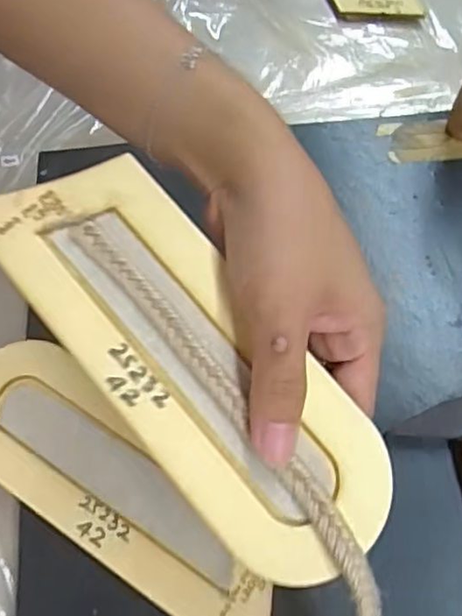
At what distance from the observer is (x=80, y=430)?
0.345 meters

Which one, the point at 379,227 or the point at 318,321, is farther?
the point at 379,227

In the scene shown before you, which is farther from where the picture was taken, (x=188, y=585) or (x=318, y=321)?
(x=188, y=585)

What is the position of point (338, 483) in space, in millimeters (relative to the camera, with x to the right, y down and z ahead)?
(41, 64, 239)

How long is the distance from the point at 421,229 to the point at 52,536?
258 mm

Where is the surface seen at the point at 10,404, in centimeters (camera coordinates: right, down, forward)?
(-11.7, 4.9, 35.3)

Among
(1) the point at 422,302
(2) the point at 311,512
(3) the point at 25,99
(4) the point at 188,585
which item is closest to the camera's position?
(2) the point at 311,512

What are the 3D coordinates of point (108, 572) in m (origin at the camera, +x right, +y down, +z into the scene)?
(-0.057, 0.123, 0.320)

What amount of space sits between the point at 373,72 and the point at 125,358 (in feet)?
0.983

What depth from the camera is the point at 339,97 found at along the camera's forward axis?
0.419m

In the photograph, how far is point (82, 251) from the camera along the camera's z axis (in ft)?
0.846

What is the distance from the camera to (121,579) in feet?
1.047

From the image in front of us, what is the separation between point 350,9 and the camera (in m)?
0.444

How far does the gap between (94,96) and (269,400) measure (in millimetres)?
156

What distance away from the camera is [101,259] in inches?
10.11

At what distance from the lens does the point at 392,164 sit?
1.240ft

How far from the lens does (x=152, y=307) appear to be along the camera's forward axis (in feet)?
0.824

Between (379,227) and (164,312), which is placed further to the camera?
(379,227)

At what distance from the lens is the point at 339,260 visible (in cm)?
23.3

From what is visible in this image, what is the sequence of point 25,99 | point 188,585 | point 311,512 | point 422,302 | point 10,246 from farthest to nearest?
point 25,99 > point 422,302 > point 188,585 > point 10,246 > point 311,512

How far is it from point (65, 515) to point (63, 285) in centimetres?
13.3

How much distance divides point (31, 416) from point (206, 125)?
19.5cm
